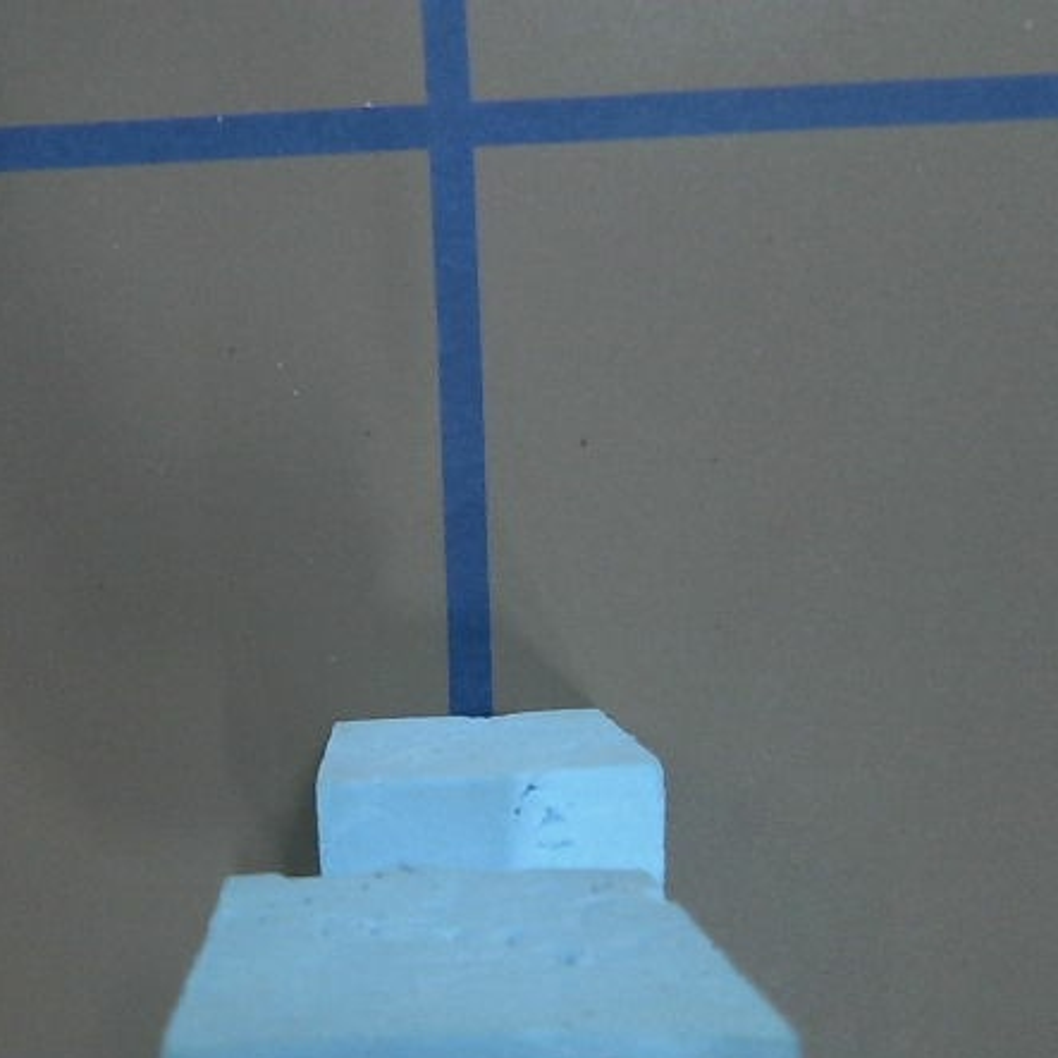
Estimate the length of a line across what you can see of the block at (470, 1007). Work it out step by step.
True size ≈ 6.5 cm
Endpoints: (177, 1007), (772, 1007)
Size in pixels = 772 - 177 = 595 px
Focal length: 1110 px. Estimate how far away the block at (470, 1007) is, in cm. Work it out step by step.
Depth = focal length × true size / size in pixels = 1110 × 6.5 / 595 = 12.1 cm
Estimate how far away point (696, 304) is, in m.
0.250
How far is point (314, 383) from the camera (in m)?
0.252
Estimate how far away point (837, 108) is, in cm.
24.7
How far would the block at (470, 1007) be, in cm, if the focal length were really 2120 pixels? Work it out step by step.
Depth = focal length × true size / size in pixels = 2120 × 6.5 / 595 = 23.2 cm
